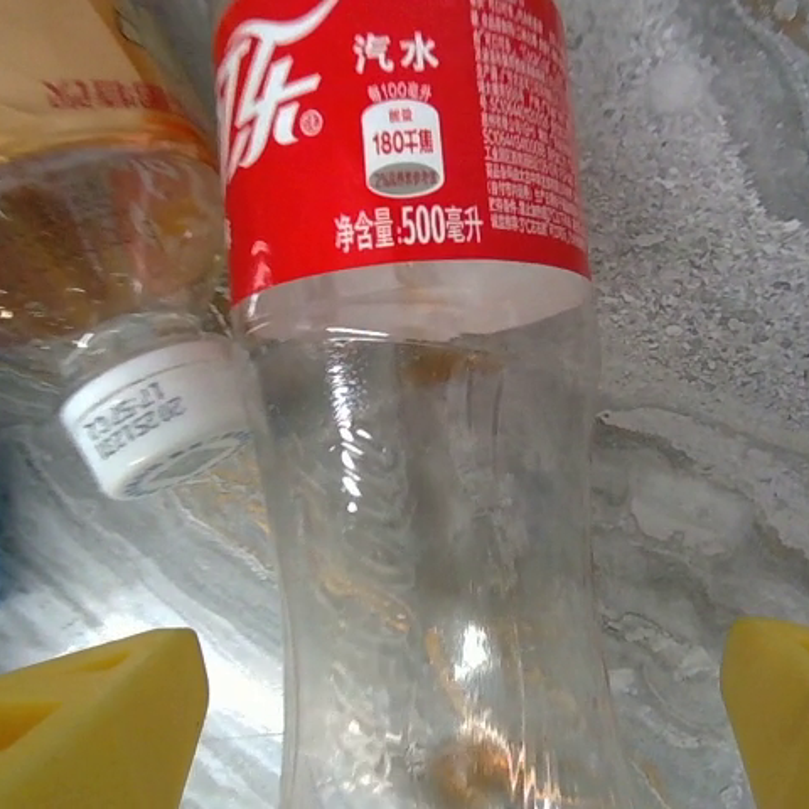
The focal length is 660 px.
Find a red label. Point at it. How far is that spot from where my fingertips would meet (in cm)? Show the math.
Where the fingertips would meet: pixel (463, 654), depth ~ 9.3 cm
Red label: pixel (398, 130), depth ~ 8.6 cm
Forward = object depth - fingertip depth = 8.6 - 9.3 = -0.7 cm
Right of the fingertips ~ -0.9 cm
Down from the fingertips ~ -7.1 cm
Straight-line distance = sqrt(forward**2 + right**2 + down**2) = sqrt((-0.7)**2 + (-0.9)**2 + (-7.1)**2) = 7.2 cm
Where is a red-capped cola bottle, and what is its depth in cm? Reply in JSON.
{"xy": [413, 321], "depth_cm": 8.9}
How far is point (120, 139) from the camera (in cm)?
10.5
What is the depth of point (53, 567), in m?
0.16
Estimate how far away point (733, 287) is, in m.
0.14
